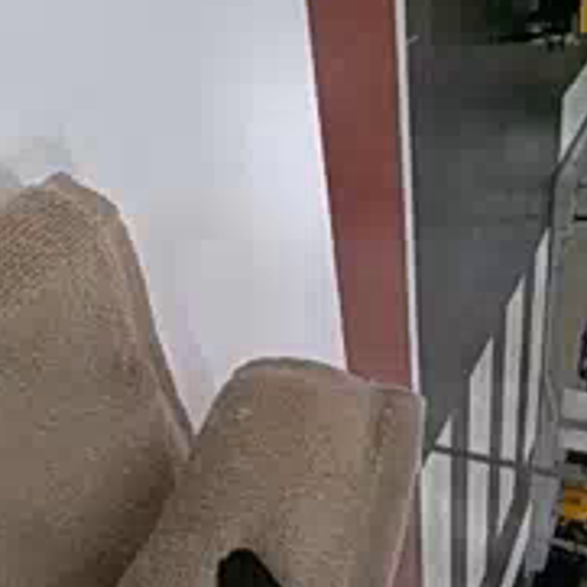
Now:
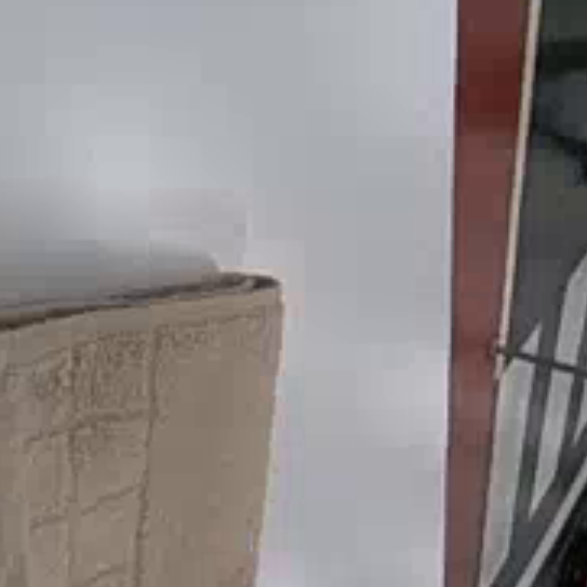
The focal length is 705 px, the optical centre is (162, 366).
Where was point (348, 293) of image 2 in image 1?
[225, 307]
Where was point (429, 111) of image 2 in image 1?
[291, 122]
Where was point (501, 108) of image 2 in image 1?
[386, 217]
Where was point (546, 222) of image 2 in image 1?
[442, 322]
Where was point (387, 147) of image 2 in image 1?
[250, 151]
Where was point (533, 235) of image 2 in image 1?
[431, 334]
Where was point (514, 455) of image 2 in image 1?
[443, 554]
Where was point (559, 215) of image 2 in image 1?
[452, 316]
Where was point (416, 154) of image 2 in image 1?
[283, 165]
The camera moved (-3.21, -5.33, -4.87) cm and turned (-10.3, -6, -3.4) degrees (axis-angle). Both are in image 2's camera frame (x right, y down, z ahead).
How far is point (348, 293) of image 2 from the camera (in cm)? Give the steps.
Same point in image 1: (225, 307)
Lens distortion: small
Corrected for the turn = (225, 307) rotated by (10.3, 6, 3.4) degrees = (311, 180)
Shift in y = 180 - 293 = -113 px
Pixels from centre = 180 - 366 = -186 px
Depth = (focal length * move down - pixels from centre * move ahead) / shift = (705 * (-5.33) - (-186) * (-4.87)) / (-113) = (-3757.65 - 905.82) / (-113) = -4663.47 / (-113) = 41.3 cm
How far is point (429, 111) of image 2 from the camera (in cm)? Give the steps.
Same point in image 1: (291, 122)
Lens distortion: small
Corrected for the turn = (291, 122) rotated by (10.3, 6, 3.4) degrees = (404, -29)
Shift in y = -29 - 111 = -140 px
Pixels from centre = -29 - 366 = -395 px
Depth = (focal length * move down - pixels from centre * move ahead) / shift = (705 * (-5.33) - (-395) * (-4.87)) / (-140) = (-3757.65 - 1923.65) / (-140) = -5681.3 / (-140) = 40.6 cm
